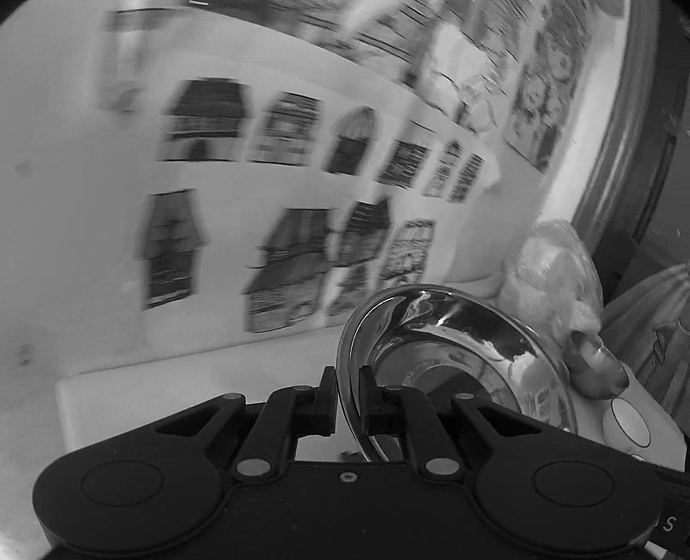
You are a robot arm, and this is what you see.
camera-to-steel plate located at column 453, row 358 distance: 20.7 cm
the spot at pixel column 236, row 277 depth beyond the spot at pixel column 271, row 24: 9.4 cm
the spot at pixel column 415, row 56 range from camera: 19.5 cm
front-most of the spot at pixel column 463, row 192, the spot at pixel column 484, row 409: The spot at pixel column 484, row 409
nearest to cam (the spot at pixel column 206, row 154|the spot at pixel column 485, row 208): The spot at pixel column 206, row 154
